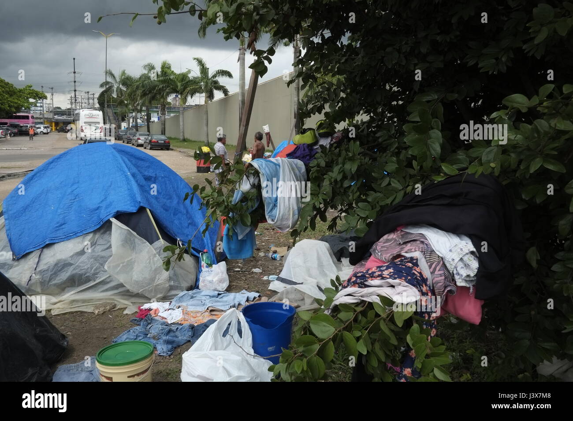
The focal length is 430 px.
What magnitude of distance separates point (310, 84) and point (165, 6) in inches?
52.4

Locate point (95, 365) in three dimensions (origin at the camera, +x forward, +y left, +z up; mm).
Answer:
(3803, 1674, -1358)

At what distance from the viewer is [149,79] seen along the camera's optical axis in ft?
133

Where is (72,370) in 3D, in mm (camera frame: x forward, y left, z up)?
(3820, 1884, -1407)

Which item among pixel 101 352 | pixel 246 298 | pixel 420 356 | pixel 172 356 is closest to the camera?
pixel 420 356

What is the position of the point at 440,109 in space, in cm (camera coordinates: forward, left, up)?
(212, -75, 50)

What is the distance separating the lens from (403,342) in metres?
1.69

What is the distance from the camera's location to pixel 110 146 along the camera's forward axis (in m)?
6.30

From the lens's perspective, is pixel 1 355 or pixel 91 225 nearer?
pixel 1 355

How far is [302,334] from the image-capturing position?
5.79ft

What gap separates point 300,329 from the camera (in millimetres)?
1782

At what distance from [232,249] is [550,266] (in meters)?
2.05

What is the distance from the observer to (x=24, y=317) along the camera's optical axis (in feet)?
12.5

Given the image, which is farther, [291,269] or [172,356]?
[291,269]

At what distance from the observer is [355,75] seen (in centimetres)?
298

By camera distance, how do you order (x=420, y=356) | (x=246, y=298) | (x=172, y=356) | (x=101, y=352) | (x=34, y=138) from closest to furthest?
(x=420, y=356)
(x=101, y=352)
(x=172, y=356)
(x=246, y=298)
(x=34, y=138)

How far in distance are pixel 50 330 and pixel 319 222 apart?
504 centimetres

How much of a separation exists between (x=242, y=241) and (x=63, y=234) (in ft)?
10.6

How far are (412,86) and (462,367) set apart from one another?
2392mm

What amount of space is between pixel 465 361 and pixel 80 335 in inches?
151

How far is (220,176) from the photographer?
2748mm

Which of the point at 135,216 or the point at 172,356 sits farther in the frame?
the point at 135,216

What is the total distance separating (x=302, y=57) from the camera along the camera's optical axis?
304 cm
